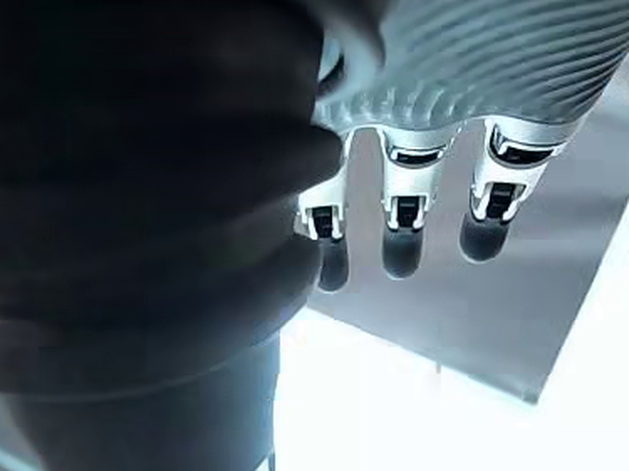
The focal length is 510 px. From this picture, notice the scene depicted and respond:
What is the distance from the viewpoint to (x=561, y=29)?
0.260 ft

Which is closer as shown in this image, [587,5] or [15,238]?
[15,238]

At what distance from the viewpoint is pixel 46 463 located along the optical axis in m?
0.069

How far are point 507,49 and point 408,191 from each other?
0.083 m

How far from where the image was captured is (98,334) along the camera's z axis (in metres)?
0.057

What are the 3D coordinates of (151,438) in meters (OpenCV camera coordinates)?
(-0.021, 0.026, 0.064)

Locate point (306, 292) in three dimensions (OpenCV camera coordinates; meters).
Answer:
(-0.001, 0.008, 0.072)

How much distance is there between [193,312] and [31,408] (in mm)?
25

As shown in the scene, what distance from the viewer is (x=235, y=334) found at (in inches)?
2.40

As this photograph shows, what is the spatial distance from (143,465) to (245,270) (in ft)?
0.098

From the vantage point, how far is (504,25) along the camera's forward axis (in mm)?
79

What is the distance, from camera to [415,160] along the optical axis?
151 millimetres

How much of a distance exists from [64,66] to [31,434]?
1.84 inches

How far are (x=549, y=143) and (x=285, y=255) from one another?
83mm

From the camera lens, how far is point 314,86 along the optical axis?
69 millimetres

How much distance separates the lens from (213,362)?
0.200 ft

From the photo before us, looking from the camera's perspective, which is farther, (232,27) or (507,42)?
(507,42)

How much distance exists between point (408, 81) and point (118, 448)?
74mm

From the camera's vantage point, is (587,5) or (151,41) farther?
(587,5)

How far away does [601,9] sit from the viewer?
0.076m

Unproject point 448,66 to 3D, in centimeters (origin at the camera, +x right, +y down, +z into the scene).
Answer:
(2.2, -2.8, 8.8)
